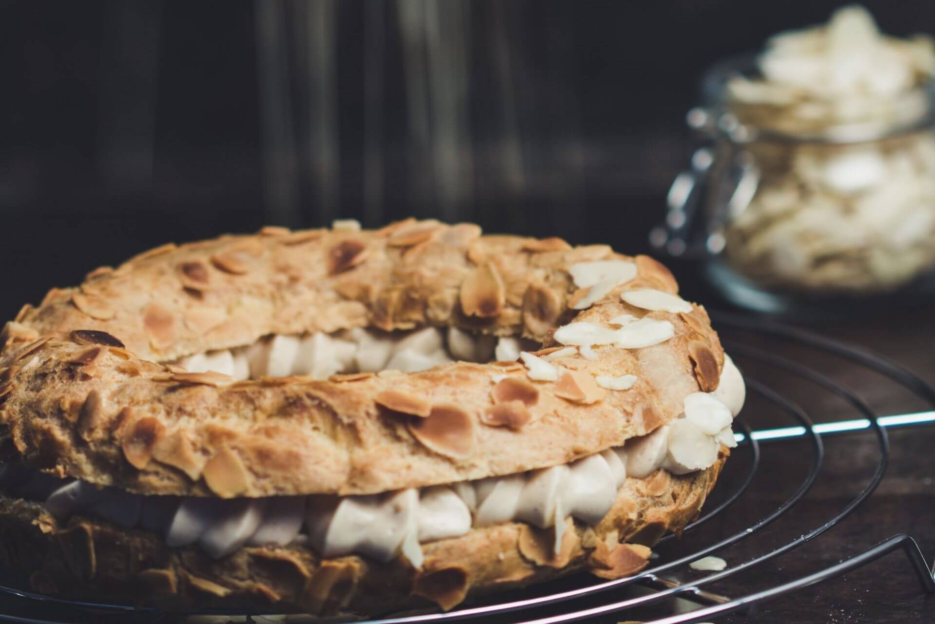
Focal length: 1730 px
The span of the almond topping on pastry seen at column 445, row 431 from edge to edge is 1.2 centimetres.
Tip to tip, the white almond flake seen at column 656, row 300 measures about 2.0 centimetres.
